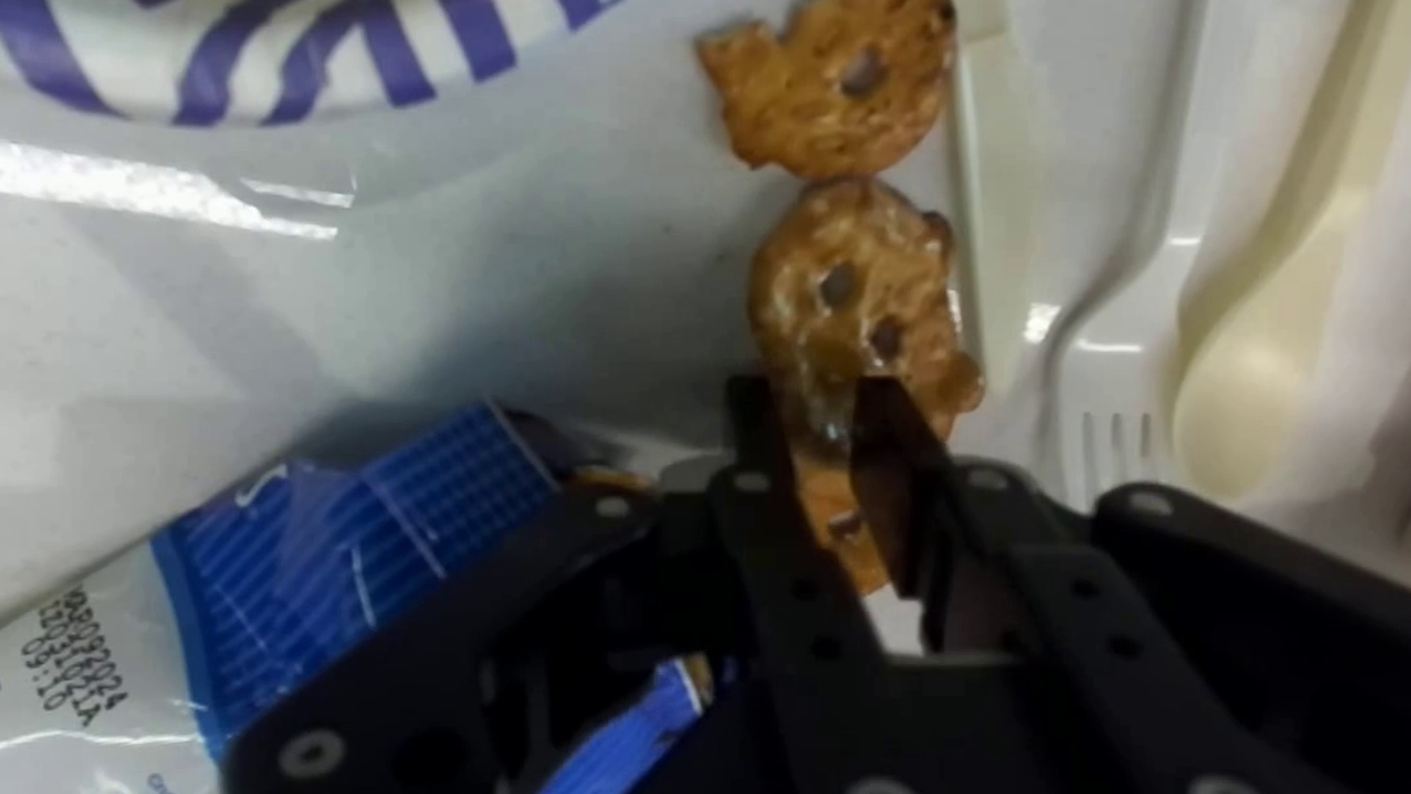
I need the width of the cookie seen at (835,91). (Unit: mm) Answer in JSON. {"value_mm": 42}
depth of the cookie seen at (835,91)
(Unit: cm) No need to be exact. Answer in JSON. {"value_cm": 16}
